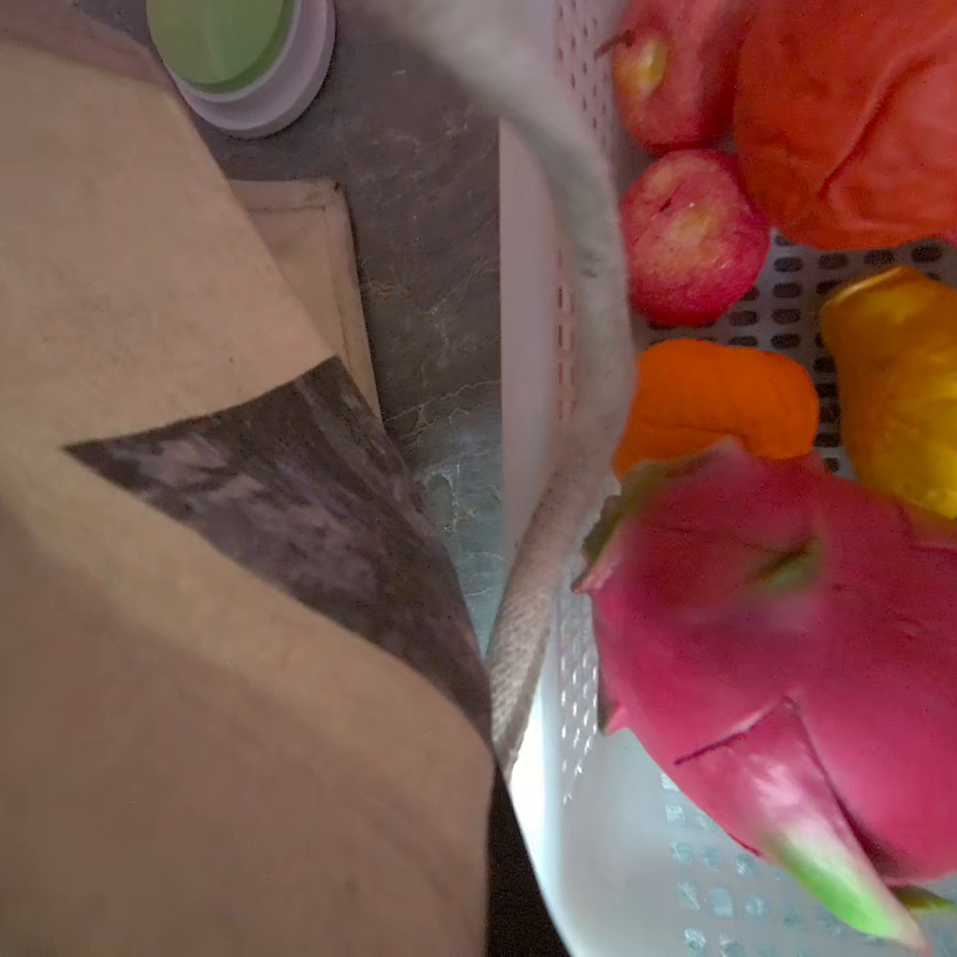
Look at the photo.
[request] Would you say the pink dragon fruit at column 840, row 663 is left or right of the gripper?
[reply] right
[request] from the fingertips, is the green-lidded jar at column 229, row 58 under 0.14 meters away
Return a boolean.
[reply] false
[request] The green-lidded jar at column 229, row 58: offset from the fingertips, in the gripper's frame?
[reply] left: 0.097 meters; up: 0.131 meters; forward: 0.229 meters
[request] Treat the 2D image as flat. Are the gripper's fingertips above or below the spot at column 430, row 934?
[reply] above
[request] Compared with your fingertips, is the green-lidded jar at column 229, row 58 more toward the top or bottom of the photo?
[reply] top
